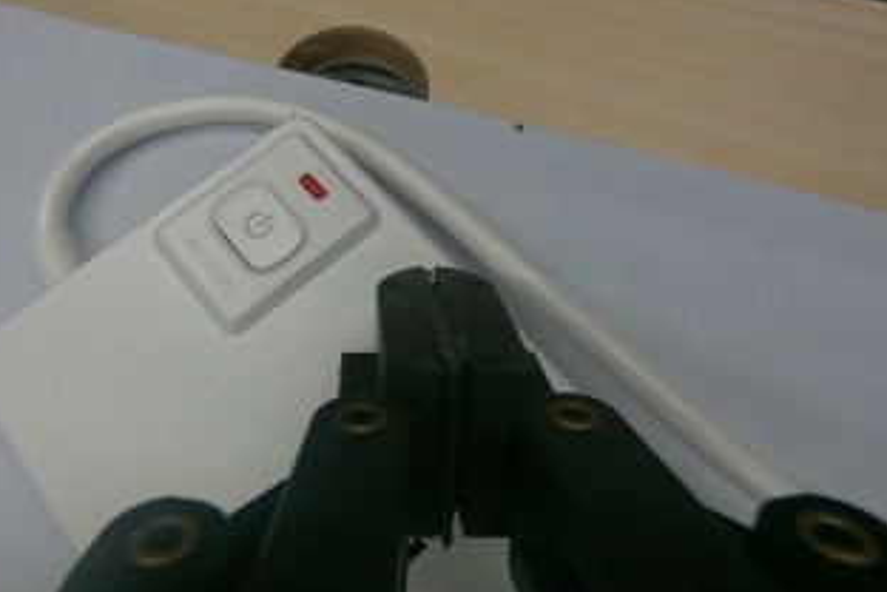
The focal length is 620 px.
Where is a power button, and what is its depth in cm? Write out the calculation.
Pixel: (260, 229)
Endpoints: (234, 246), (282, 205)
Size in the image = sqrt((282 - 234)^2 + (246 - 205)^2) = 63 px
True size: about 1.2 cm
Depth = focal length * true size / size in the image = 620 * 1.2 / 63 = 11.8 cm
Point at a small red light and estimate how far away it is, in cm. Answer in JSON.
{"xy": [311, 183], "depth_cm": 12.6}
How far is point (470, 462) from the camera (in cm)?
7.6
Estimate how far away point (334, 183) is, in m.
0.126
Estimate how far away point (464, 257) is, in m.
0.143
